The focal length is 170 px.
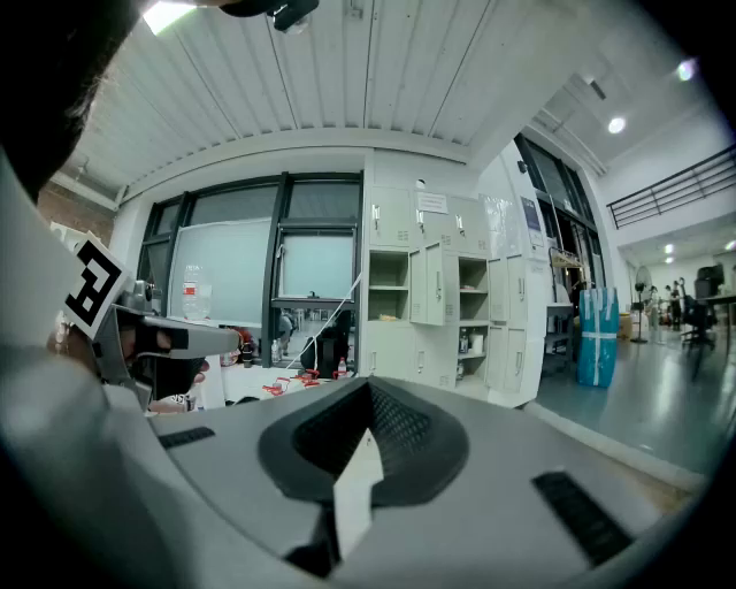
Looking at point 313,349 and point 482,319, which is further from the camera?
point 313,349

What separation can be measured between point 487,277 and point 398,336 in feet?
2.533

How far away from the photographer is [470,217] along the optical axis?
3.549ft

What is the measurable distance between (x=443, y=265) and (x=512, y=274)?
1.808ft

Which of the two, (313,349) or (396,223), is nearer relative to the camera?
(396,223)

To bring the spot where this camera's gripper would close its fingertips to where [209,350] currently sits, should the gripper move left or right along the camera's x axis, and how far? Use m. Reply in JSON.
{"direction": "left", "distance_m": 0.157}

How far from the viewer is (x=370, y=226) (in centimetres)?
102.2

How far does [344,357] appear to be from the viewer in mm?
1487

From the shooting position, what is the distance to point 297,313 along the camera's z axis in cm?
173.9

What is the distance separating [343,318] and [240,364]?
1.186 metres

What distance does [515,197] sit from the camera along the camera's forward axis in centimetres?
165.6

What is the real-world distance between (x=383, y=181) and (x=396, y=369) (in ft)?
5.450

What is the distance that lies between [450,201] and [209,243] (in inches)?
103.28

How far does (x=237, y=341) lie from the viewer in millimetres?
172

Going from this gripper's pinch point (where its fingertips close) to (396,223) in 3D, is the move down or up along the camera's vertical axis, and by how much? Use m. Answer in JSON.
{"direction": "up", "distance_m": 0.477}

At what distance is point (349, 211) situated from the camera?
1.888 m

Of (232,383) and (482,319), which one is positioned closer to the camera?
(482,319)

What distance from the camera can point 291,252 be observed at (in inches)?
68.78

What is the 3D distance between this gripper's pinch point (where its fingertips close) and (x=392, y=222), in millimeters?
1058

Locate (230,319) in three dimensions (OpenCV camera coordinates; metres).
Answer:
(-1.540, 0.312, 1.649)

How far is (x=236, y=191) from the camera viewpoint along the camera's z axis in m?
1.790

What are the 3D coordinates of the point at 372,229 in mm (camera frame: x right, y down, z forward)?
(28, -378, 1021)

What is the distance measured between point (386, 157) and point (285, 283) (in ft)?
5.663

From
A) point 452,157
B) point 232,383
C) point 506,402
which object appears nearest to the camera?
point 506,402

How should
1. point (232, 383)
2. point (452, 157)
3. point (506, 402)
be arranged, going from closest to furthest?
point (506, 402)
point (232, 383)
point (452, 157)

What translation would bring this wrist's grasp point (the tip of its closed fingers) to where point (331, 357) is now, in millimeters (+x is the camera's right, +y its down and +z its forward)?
(-268, 456, 1177)

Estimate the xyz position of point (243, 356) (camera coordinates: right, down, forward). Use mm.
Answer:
(-1250, 650, 1474)
